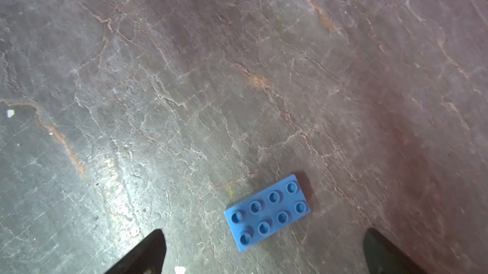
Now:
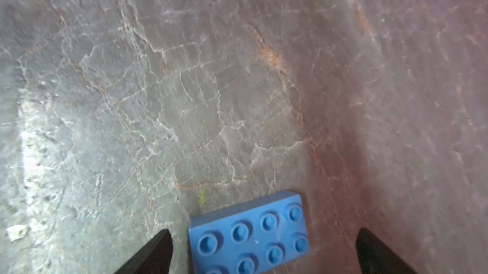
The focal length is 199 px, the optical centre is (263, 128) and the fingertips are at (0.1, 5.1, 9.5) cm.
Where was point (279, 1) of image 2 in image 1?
[253, 35]
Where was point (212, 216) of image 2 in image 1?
[238, 201]
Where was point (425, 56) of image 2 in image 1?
[396, 26]
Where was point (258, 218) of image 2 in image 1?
[266, 196]
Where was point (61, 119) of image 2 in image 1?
[139, 163]
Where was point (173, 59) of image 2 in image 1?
[191, 106]
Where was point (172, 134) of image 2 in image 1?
[202, 155]
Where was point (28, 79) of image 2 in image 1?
[118, 146]
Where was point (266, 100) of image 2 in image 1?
[259, 112]
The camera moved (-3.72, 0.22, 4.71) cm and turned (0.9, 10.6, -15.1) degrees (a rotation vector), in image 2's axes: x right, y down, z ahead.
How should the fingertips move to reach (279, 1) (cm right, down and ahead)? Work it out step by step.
Match in image 1: (253, 35)
Lens distortion: small, but non-square pixels can throw off triangulation
Depth ≈ 15.4 cm
Right of the camera ≈ 1.2 cm
Down from the camera ≈ -9.2 cm
Offset = (right, down, depth) − fingertips = (1.2, -9.2, 15.4) − (0.1, 5.1, 9.5) = (1.1, -14.3, 5.9) cm
Is that point where the fingertips would close? no
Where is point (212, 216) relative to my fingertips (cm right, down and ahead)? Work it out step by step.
Match in image 1: (238, 201)
Lens distortion: small
Corrected for the turn = (238, 201) rotated by (-0.9, -10.6, 15.1) degrees = (179, 194)
Shift in x = 179 − 212 = -33 px
Pixels from centre = 179 − 263 = -84 px
Depth = (focal length × move right − pixels from centre × move ahead) ÷ shift = (199 × (-3.72) − (-84) × 4.71) ÷ (-33) = (-740.28 − (-395.64)) ÷ (-33) = -344.64 ÷ (-33) = 10.4 cm
Right of the camera ≈ -2.7 cm
Down from the camera ≈ 4.3 cm
Offset = (right, down, depth) − fingertips = (-2.7, 4.3, 10.4) − (0.1, 5.1, 9.5) = (-2.8, -0.8, 0.9) cm
Is that point where the fingertips would close? maybe
